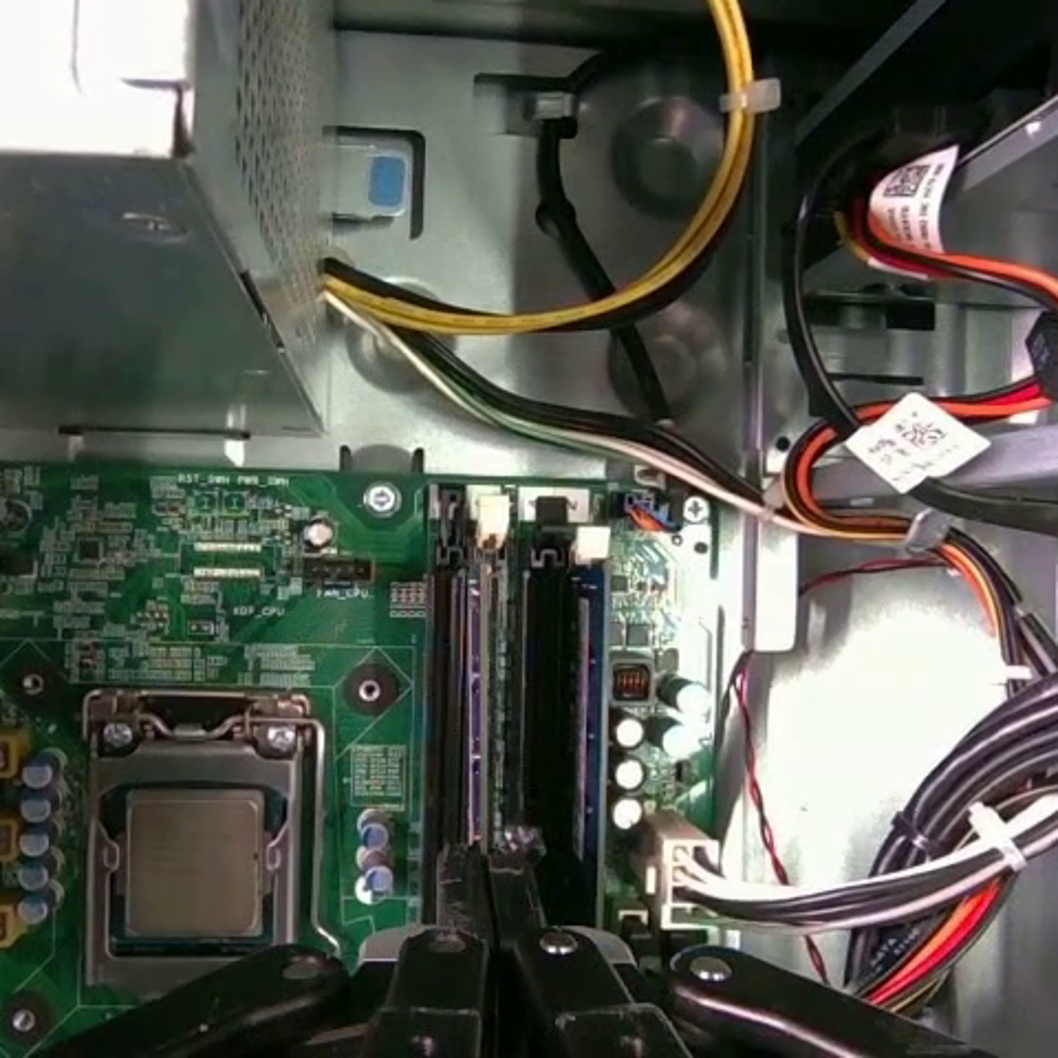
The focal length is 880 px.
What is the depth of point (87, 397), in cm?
15.8
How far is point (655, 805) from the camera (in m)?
0.196
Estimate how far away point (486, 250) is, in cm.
21.2
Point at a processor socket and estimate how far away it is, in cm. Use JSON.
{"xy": [197, 849], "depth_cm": 19.1}
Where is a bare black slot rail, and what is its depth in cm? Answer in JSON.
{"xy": [558, 660], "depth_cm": 18.8}
